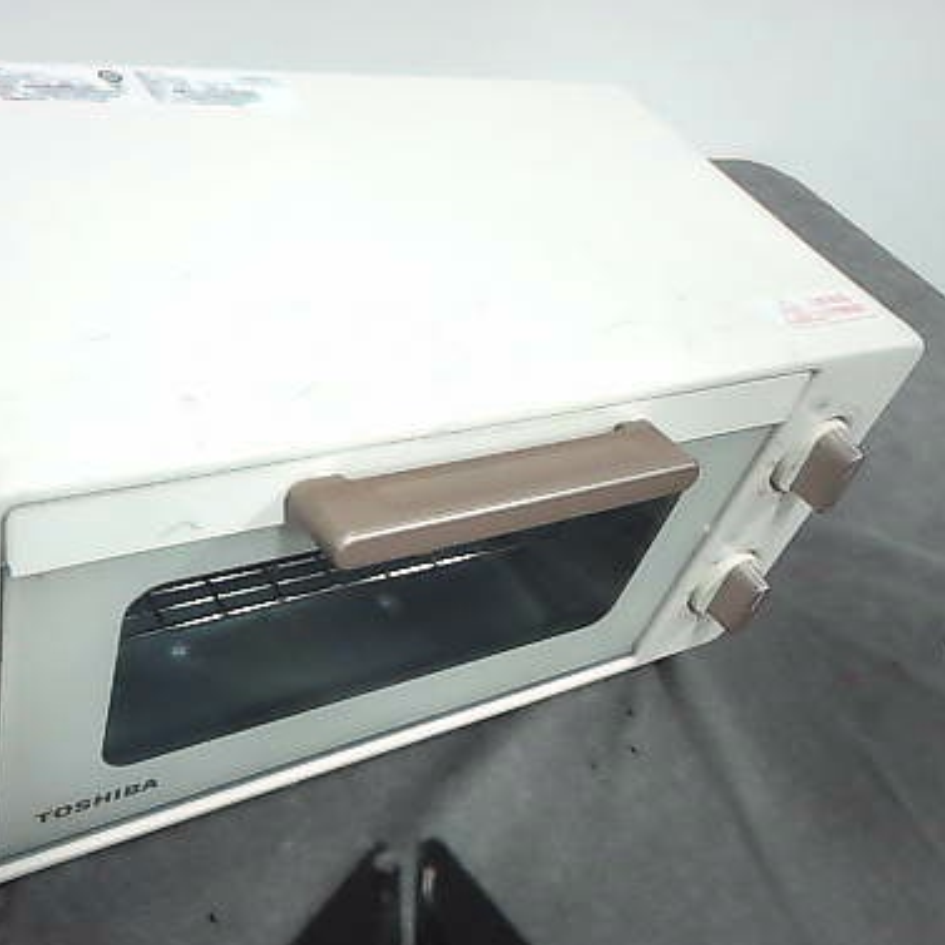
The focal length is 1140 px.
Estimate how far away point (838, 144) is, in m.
1.24
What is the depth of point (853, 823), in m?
0.54
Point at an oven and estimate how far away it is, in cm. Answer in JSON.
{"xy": [344, 427], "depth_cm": 30.2}
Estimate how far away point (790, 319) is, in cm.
41.5
